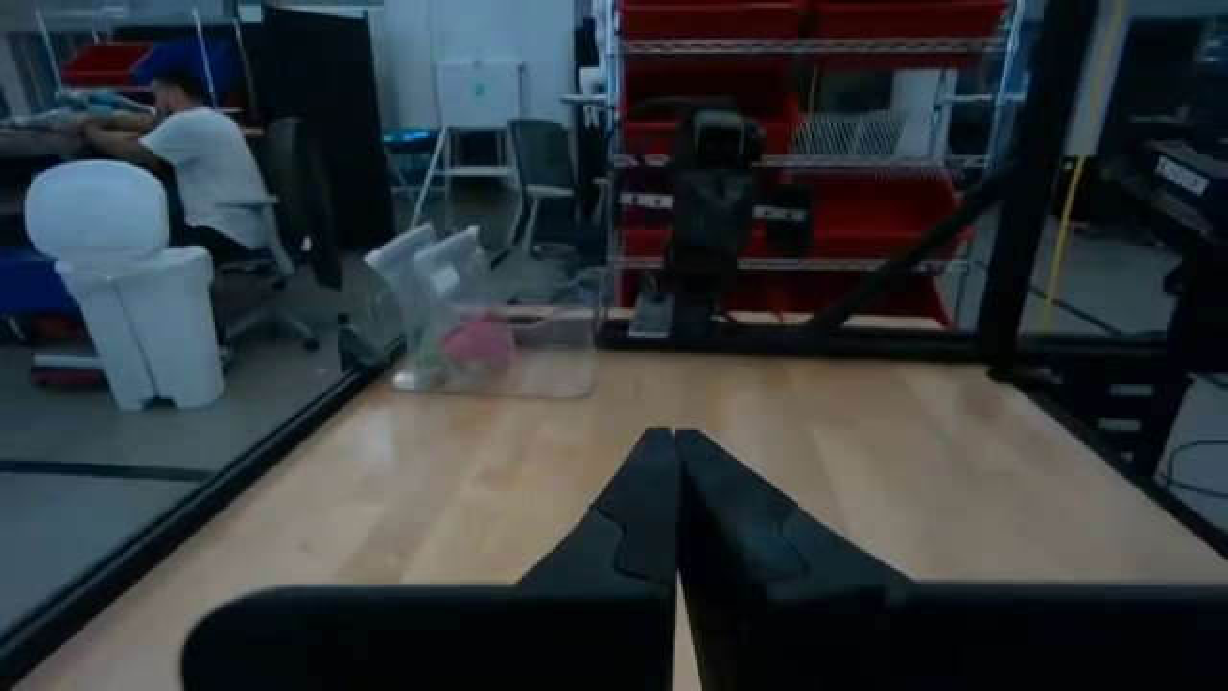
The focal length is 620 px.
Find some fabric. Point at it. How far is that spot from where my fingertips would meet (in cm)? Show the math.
Where the fingertips would meet: at (675, 459), depth: about 11.0 cm
Fabric: at (198, 142), depth: about 238.5 cm
Forward = object depth - fingertip depth = 238.5 - 11.0 = 227.5 cm
Right of the fingertips: about -163.8 cm
Down from the fingertips: about -82.6 cm
Straight-line distance = sqrt(forward^2 + right^2 + down^2) = sqrt(227.5^2 + (-163.8)^2 + (-82.6)^2) = 292.2 cm
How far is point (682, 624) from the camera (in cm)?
36.1
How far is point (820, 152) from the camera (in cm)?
212.6
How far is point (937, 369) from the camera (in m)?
0.733
